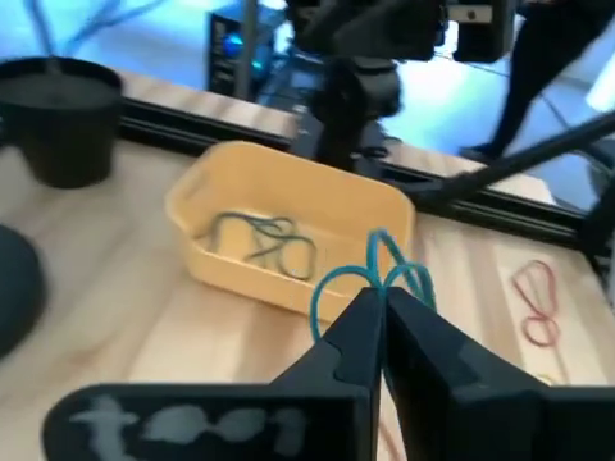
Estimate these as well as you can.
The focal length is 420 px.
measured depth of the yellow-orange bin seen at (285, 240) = 0.45 metres.
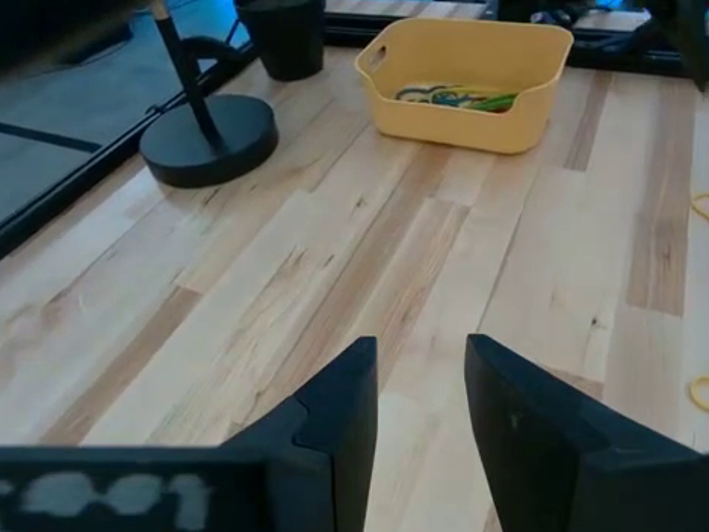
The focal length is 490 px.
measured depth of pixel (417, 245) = 0.42 metres.
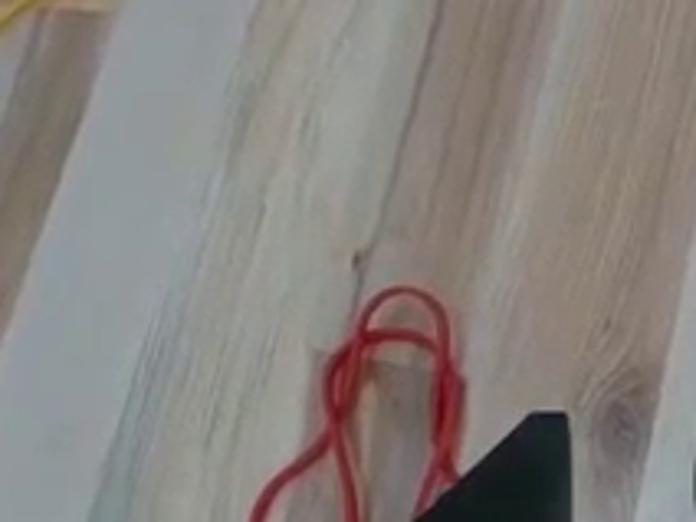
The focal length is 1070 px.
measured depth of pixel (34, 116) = 0.32 metres.
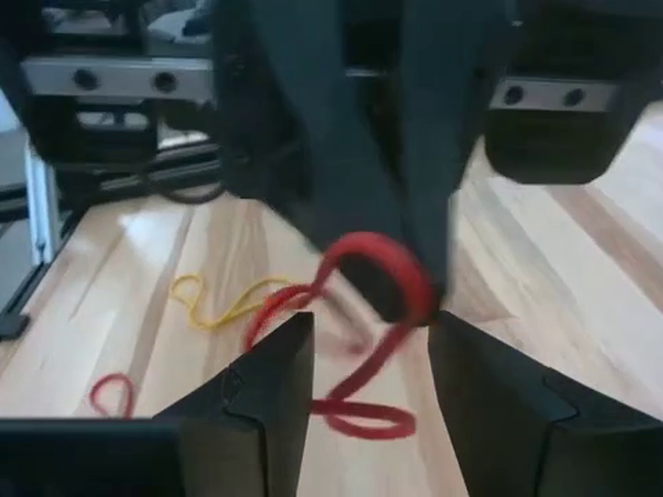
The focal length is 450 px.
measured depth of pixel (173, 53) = 0.12 metres.
